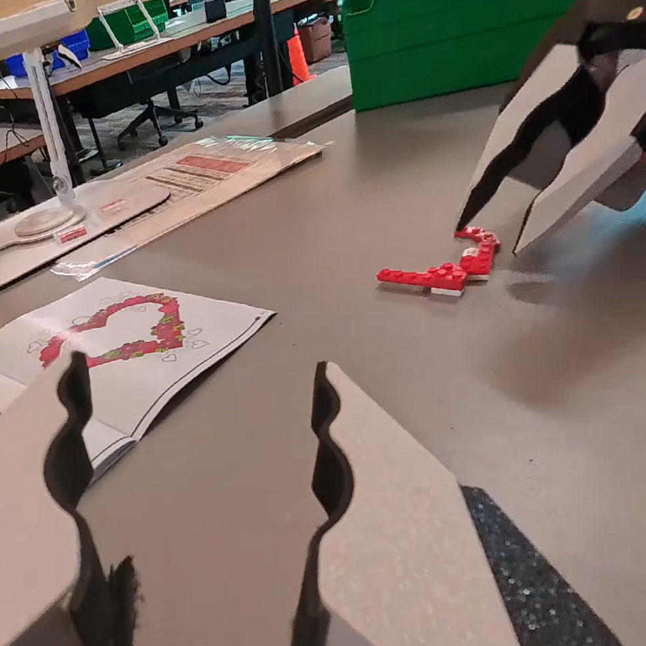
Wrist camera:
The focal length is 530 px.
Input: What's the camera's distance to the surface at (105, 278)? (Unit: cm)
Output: 40.5
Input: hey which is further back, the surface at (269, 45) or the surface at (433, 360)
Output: surface at (269, 45)
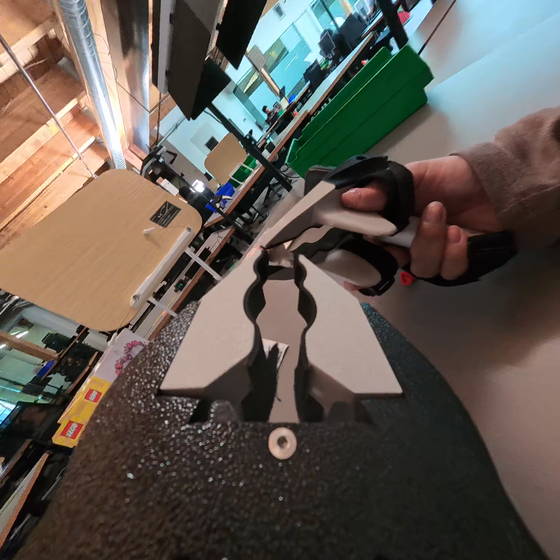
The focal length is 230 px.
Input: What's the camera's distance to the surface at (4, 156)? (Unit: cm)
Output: 311.8
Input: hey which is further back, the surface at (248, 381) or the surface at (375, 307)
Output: surface at (375, 307)
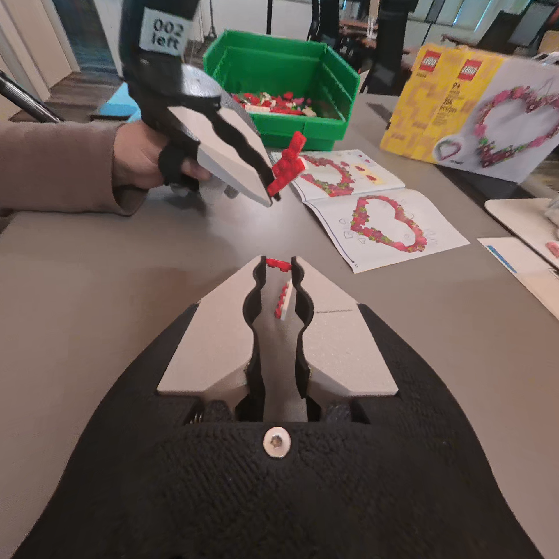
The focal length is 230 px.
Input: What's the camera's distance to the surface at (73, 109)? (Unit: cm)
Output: 224.5
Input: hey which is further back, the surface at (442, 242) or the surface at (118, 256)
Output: surface at (442, 242)
